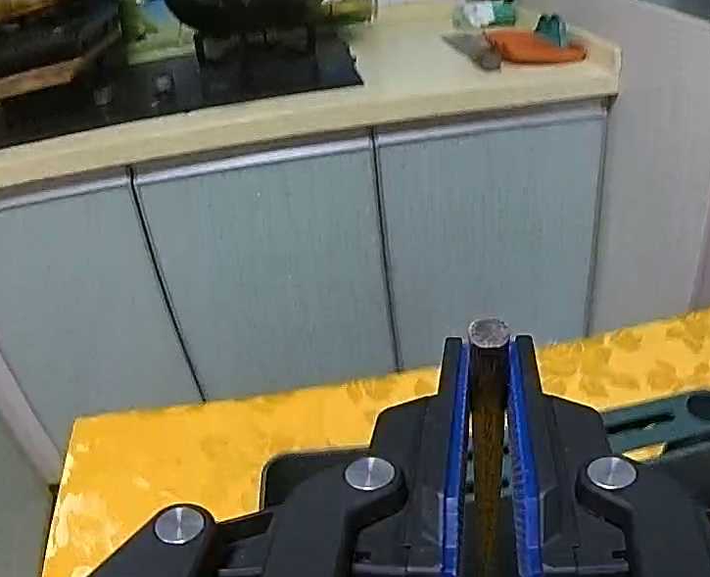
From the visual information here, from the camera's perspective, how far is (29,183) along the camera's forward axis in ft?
2.689

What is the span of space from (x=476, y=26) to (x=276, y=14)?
1.490ft

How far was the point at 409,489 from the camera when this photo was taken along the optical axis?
0.263 feet

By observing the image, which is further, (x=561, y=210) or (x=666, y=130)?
(x=561, y=210)

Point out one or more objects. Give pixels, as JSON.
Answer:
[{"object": "dark chopstick", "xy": [488, 413]}]

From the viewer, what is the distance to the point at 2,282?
2.945ft

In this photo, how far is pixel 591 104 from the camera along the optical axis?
86.8cm

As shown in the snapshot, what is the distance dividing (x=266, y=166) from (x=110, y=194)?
24.4 cm

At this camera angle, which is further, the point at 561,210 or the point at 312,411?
the point at 561,210

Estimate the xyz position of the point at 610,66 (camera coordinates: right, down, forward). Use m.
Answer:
(0.397, -0.349, 0.843)

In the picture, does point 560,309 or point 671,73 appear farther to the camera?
point 560,309

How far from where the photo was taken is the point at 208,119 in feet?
2.719

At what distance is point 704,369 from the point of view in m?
0.462

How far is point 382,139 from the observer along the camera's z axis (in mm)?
859

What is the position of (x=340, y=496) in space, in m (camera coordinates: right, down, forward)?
(-0.003, 0.028, 0.078)

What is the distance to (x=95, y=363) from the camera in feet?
3.317

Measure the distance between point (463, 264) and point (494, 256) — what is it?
0.054 m

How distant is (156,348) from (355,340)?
0.350 m
